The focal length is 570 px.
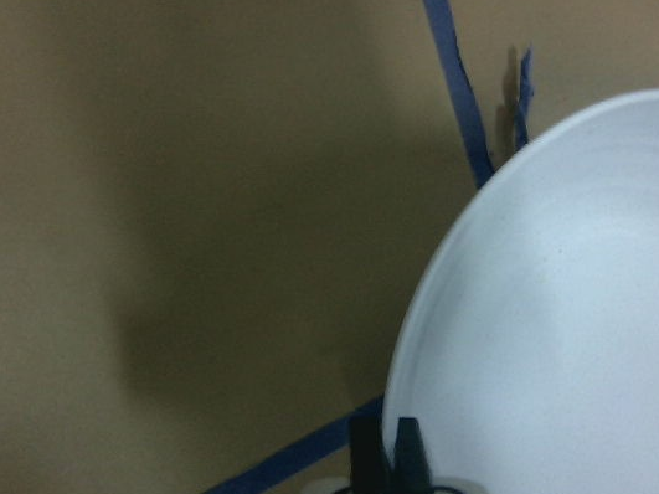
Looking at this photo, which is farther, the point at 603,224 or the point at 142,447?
the point at 603,224

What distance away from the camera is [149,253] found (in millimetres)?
167

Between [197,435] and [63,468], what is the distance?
1.47 inches

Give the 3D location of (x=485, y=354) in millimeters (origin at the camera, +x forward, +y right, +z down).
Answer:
(183, 50, 34)

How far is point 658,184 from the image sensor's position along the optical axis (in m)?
0.192

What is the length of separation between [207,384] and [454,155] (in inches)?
4.36

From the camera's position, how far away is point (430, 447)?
17.8 centimetres

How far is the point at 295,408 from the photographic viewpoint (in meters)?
0.185

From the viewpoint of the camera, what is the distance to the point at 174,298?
0.557ft

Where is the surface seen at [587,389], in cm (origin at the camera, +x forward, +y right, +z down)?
(19.8, 9.0, 4.9)

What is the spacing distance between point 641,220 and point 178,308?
158mm

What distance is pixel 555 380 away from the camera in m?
0.193

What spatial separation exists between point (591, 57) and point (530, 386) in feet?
0.386

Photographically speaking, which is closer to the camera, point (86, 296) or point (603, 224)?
point (86, 296)

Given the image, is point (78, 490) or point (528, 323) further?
point (528, 323)

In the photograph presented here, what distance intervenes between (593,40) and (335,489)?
0.175 m

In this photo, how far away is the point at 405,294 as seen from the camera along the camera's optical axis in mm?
196

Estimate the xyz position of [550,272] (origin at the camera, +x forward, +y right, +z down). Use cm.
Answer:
(18.8, 7.3, 0.8)

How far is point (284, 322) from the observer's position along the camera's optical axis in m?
0.182

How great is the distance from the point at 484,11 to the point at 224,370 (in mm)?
144

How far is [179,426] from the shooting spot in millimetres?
173
